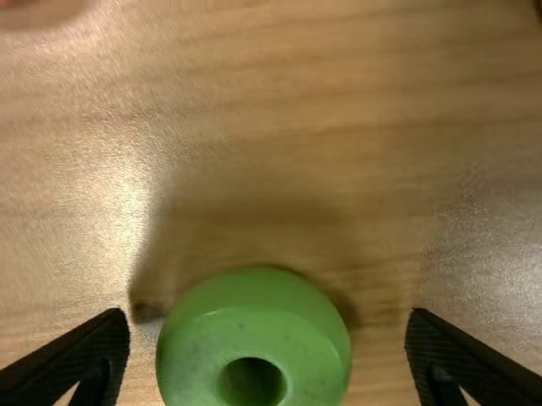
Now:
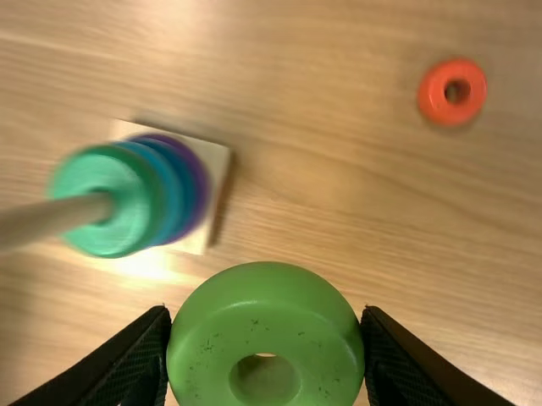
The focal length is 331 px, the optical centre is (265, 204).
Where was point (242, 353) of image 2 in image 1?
moved
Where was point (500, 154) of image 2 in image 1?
[231, 19]
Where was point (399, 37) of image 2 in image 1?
out of view
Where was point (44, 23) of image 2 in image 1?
out of view
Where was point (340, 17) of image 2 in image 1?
out of view
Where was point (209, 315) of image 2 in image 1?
moved
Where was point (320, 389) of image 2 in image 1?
moved
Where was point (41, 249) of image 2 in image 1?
out of view
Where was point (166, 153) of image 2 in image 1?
out of view
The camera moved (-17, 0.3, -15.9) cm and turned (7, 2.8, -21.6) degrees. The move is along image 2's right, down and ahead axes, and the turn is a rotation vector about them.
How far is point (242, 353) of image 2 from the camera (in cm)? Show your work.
In image 1: it moved, so can't triangulate
Estimated depth ~ 8.0 cm
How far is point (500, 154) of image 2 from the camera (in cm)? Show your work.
In image 1: (231, 19)
Lens distortion: small
Corrected for the turn = (231, 19) rotated by (-7, -2.8, 21.6) degrees = (277, 65)
Disparity in x = 277 - 500 = -223 px
Pixels from centre = 277 - 265 = 12 px
Depth = (focal length * move right - pixels from centre * move ahead) / disparity = (331 * (-17) - 12 * (-15.9)) / (-223) = (-5627 - (-190.8)) / (-223) = -5436.2 / (-223) = 24.4 cm
